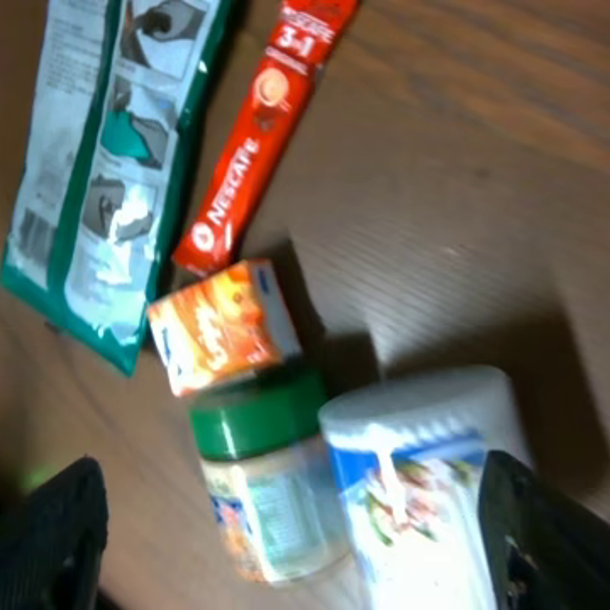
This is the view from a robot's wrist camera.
Does the barcode @ [38, 231] appear on the left or right relative to the tool tip?
1: right
2: left
2
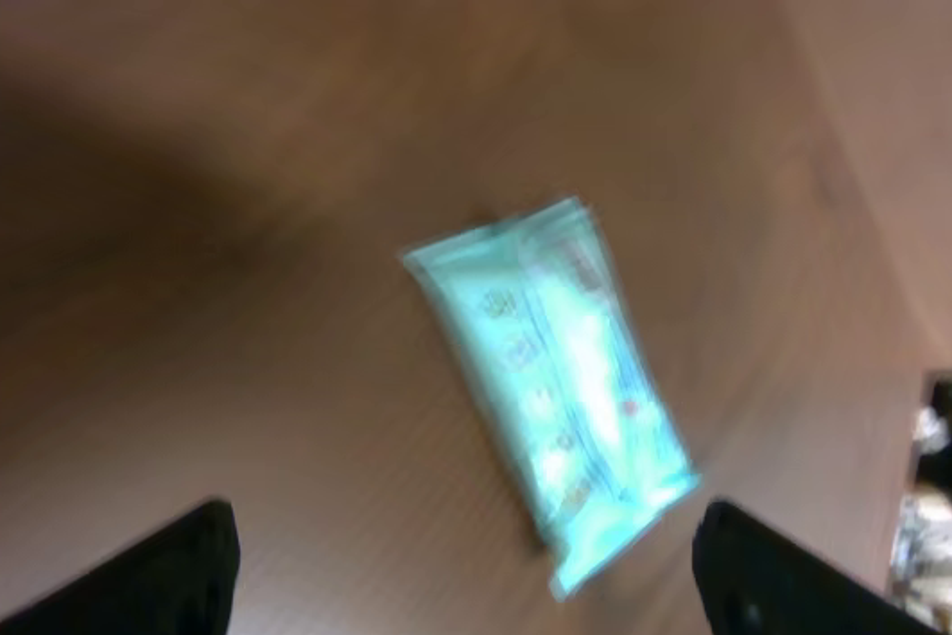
Does the packet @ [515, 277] appear on the left or right relative to the tool tip?
1: left
2: right
2
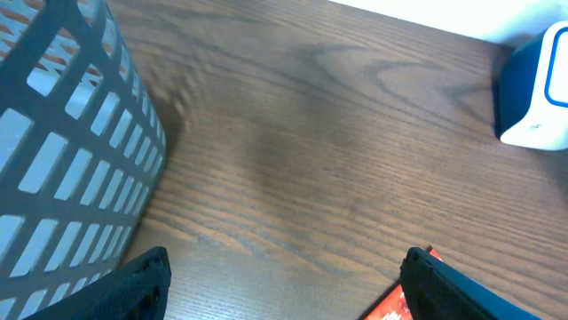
Does the white barcode scanner appear on the left or right relative to the tool tip?
1: left
2: right
2
